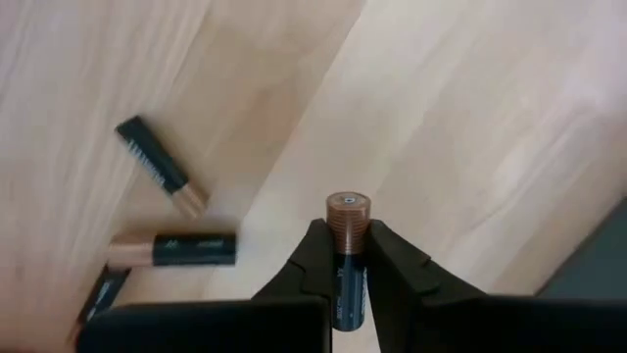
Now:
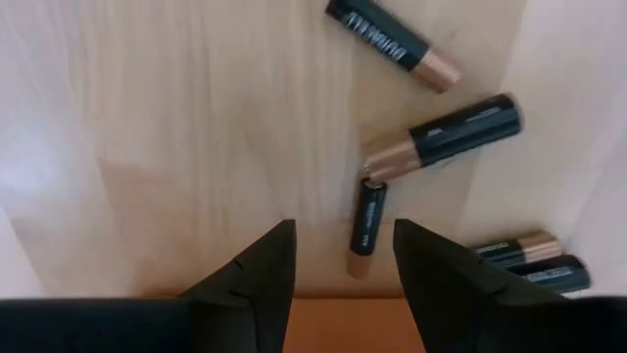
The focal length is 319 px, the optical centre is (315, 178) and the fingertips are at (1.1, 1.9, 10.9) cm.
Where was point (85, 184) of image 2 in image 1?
out of view
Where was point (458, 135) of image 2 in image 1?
[189, 251]
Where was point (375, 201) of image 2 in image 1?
[110, 281]
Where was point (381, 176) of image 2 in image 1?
[120, 263]
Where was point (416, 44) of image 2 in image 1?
[179, 175]
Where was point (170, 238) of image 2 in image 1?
out of view
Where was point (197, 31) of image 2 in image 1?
out of view
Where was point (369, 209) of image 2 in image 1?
[104, 287]
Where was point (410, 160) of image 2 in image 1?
[147, 258]
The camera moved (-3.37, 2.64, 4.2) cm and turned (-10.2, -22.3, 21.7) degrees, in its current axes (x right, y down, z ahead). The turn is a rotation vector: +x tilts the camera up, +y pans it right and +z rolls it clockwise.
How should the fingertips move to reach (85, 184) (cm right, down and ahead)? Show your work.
Match in image 1: out of view, so can't triangulate
Estimated depth ≈ 12.6 cm
Right of the camera = (x - centre x) · depth / focal length = (85 - 315) · 12.6 / 319 = -9.1 cm
Down from the camera = (y - centre y) · depth / focal length = (184 - 178) · 12.6 / 319 = 0.2 cm
Offset = (right, down, depth) - fingertips = (-9.1, 0.2, 12.6) - (1.1, 1.9, 10.9) = (-10.2, -1.7, 1.7) cm
If I closed now, would that point be between the fingertips? no
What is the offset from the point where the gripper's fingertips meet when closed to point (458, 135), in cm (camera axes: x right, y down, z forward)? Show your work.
Match in image 1: (189, 251)
Lens distortion: small
With the camera's turn undone = (189, 251) rotated by (10.2, 22.3, -21.7) degrees = (340, 206)
Parallax in x = 340 - 458 = -118 px
Pixels from centre = 340 - 315 = 25 px
Depth = (focal length · move right - pixels from centre · move ahead) / parallax = (319 · (-3.37) - 25 · 4.2) / (-118) = (-1075.03 - 105) / (-118) = -1180.03 / (-118) = 10.0 cm
Right of the camera = (x - centre x) · depth / focal length = (458 - 315) · 10.0 / 319 = 4.5 cm
Down from the camera = (y - centre y) · depth / focal length = (135 - 178) · 10.0 / 319 = -1.3 cm
Offset = (right, down, depth) - fingertips = (4.5, -1.3, 10.0) - (1.1, 1.9, 10.9) = (3.4, -3.2, -0.9) cm
If I closed now, would that point be between the fingertips? no
